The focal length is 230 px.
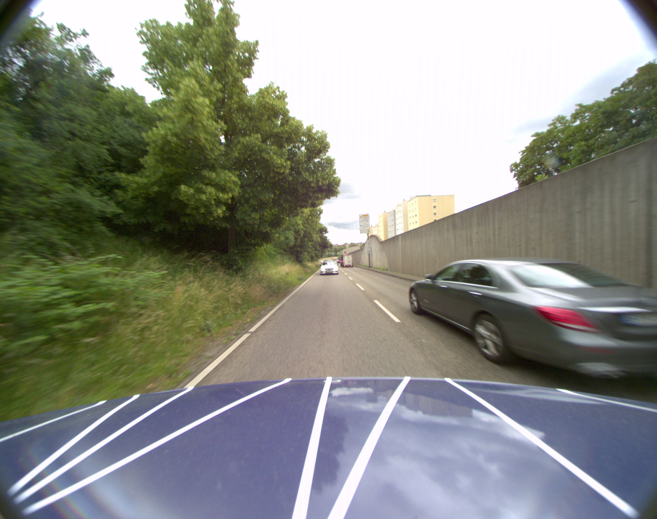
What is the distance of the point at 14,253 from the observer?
397 cm

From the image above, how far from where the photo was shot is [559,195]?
18.7ft

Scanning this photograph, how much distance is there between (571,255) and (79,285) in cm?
989

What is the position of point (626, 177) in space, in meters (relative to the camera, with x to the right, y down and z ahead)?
(5.63, -1.60, 4.38)

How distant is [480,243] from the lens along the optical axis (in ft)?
28.8

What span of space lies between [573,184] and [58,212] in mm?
11505

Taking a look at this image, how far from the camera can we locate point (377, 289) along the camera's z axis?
1199cm

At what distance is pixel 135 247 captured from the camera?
7.82 m

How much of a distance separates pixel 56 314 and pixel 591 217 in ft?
31.7

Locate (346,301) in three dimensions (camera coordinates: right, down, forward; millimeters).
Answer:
(649, 1524, 8965)

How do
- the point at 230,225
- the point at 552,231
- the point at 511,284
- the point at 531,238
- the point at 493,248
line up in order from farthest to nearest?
1. the point at 230,225
2. the point at 493,248
3. the point at 531,238
4. the point at 552,231
5. the point at 511,284

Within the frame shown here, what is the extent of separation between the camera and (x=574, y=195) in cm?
533

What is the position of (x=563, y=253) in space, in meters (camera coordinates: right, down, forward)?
(5.71, -0.21, 5.64)

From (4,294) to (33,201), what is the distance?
8.45ft

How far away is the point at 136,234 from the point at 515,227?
13376 millimetres

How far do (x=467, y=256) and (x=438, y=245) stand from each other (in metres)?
2.76

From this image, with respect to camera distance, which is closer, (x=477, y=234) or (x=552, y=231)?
(x=552, y=231)

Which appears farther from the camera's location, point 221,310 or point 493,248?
point 493,248

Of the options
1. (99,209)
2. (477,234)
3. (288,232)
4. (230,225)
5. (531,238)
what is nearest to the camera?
(99,209)

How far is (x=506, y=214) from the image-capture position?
7.45 metres

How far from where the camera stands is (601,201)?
188 inches

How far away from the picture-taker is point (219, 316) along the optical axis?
610 cm

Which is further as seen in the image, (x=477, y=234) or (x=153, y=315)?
(x=477, y=234)
